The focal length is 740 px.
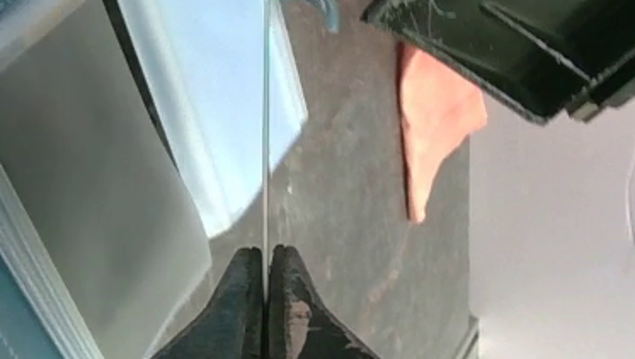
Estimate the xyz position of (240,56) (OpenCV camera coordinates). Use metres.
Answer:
(-0.024, -0.038, 0.228)

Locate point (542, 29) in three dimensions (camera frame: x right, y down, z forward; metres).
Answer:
(0.074, -0.050, 0.249)

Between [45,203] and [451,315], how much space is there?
508 millimetres

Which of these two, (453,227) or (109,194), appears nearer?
(109,194)

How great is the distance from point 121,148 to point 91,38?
0.089ft

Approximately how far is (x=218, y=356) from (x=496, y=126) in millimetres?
629

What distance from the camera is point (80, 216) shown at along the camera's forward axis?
6.35 inches

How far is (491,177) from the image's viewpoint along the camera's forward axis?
700mm

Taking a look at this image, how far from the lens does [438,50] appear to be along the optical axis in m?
0.25

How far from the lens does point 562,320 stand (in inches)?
27.66

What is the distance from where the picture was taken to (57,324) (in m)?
0.16

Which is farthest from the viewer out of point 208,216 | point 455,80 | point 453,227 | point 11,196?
point 453,227

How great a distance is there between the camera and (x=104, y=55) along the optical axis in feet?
0.55

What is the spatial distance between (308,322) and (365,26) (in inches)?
11.81

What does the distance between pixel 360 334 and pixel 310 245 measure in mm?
91

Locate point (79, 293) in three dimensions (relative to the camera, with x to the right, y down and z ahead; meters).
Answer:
(-0.054, 0.026, 0.162)

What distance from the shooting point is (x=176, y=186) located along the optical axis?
0.645 feet

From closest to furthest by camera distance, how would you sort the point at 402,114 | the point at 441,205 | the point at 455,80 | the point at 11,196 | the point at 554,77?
the point at 11,196 < the point at 554,77 < the point at 402,114 < the point at 455,80 < the point at 441,205

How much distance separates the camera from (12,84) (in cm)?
14.2

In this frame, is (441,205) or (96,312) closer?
(96,312)

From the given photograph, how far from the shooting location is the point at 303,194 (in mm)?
315

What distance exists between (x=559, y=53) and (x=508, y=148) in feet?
1.47
